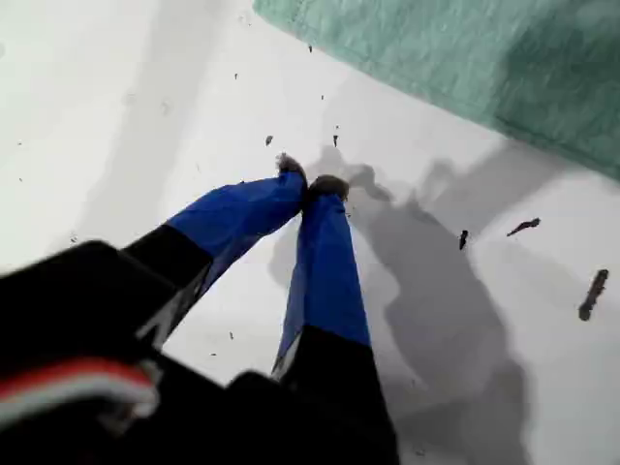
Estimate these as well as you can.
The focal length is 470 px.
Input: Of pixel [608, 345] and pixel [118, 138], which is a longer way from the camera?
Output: pixel [118, 138]
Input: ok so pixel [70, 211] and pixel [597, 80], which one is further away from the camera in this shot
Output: pixel [70, 211]
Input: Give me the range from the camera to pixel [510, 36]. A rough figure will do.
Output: 14 centimetres
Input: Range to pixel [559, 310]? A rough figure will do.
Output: 15 centimetres
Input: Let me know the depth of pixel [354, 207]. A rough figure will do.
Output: 18 centimetres
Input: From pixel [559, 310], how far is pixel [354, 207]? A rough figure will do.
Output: 8 centimetres
